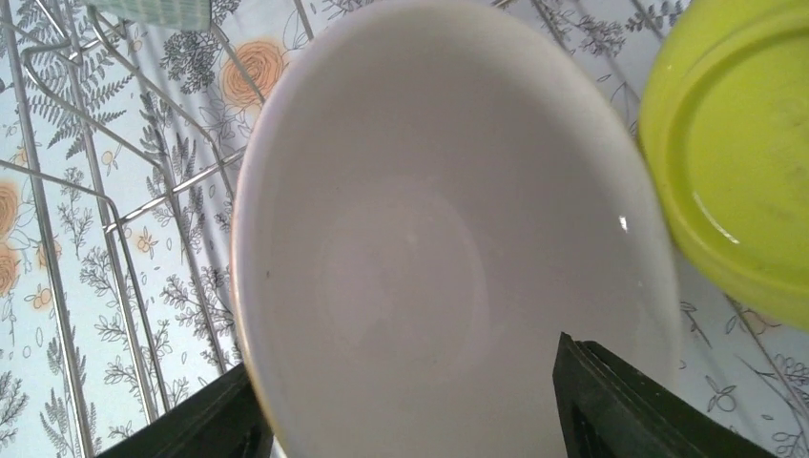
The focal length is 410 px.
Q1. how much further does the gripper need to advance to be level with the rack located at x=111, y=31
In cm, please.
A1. 21.6 cm ahead.

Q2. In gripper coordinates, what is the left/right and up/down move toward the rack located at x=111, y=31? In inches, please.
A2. Go 7.8 in to the left and 3.0 in up.

